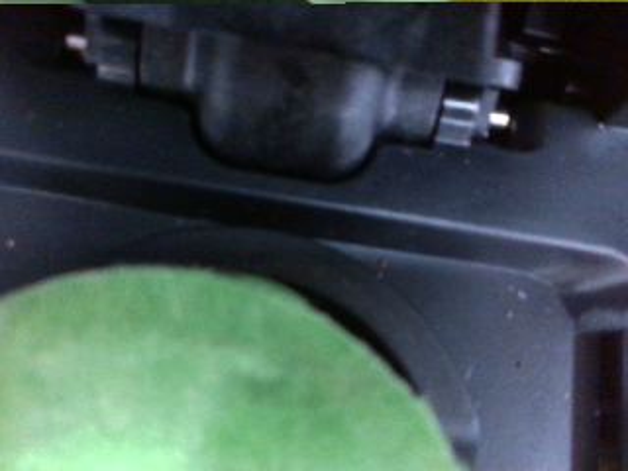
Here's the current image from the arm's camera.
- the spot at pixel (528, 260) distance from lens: 0.081 metres
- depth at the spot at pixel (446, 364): 0.073 metres
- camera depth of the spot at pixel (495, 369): 0.081 metres
